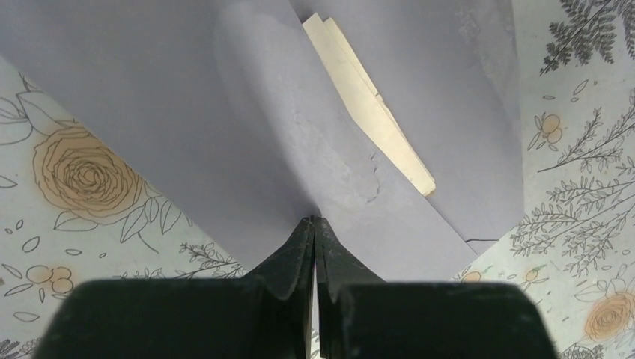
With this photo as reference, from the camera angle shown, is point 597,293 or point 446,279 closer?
point 446,279

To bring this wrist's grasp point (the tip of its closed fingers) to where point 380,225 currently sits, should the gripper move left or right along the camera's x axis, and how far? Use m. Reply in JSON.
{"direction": "right", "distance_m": 0.032}

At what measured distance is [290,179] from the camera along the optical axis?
0.467 feet

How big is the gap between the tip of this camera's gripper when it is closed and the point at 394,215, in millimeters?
41

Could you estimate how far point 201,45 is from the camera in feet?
0.386

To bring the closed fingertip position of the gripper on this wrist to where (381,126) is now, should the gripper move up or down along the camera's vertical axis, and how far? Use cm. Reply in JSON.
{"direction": "up", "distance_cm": 4.4}

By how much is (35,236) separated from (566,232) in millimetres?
271

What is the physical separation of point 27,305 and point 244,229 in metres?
0.099

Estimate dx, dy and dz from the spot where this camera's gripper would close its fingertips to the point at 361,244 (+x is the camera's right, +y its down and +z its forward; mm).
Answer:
(23, 12, 12)

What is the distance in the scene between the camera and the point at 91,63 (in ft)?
0.373

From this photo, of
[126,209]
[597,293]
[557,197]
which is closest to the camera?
[126,209]

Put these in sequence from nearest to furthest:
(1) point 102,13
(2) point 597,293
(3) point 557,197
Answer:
(1) point 102,13, (3) point 557,197, (2) point 597,293

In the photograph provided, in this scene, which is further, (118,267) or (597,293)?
(597,293)

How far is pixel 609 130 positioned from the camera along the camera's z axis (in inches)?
6.76

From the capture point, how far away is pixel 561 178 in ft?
0.576

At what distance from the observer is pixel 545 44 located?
14.8 centimetres

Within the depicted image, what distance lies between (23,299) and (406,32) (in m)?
0.200

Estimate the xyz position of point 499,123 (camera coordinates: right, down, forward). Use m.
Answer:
(0.088, -0.029, 0.157)

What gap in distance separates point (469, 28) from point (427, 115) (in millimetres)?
40

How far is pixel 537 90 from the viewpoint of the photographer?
0.508 feet

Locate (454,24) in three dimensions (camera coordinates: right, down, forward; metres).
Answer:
(0.058, -0.068, 0.136)

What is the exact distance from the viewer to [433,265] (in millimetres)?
177

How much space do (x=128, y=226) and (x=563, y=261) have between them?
0.243 meters

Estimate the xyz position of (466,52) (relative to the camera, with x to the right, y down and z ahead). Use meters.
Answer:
(0.065, -0.058, 0.141)

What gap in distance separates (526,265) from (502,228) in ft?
0.118

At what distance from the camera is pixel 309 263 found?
3.69 inches
